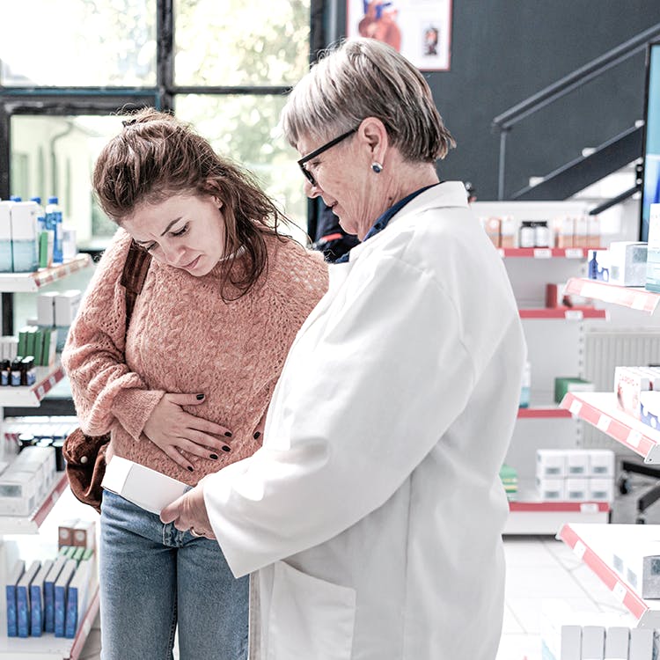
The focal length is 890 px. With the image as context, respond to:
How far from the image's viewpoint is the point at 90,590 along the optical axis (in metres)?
3.79

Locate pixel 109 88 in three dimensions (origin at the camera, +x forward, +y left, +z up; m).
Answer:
(6.91, 1.71, 1.87)

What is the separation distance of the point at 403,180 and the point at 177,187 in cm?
58

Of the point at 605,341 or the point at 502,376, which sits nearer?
the point at 502,376

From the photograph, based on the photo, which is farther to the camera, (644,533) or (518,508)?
(518,508)

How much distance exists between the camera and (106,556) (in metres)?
2.00

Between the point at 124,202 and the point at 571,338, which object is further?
the point at 571,338

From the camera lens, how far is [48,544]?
13.4ft

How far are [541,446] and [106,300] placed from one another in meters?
4.14

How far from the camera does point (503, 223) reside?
5.34 metres

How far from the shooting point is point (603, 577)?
287 cm

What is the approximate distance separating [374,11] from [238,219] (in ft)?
17.5

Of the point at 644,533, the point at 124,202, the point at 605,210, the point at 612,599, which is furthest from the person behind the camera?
the point at 605,210

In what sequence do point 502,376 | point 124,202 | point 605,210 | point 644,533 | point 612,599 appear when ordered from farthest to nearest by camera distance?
point 605,210, point 612,599, point 644,533, point 124,202, point 502,376

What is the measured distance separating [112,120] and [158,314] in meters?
5.53

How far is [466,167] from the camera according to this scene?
279 inches

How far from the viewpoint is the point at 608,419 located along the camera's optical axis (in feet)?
9.71

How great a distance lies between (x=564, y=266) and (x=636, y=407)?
2.83 metres

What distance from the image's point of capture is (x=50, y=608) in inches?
134

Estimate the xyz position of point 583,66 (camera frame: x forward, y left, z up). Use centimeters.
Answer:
(704, -201, 208)

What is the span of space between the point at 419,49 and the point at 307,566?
6048 millimetres

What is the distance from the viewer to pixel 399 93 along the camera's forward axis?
1.44 meters

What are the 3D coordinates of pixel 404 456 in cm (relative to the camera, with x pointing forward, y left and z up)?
(133, -11, -19)
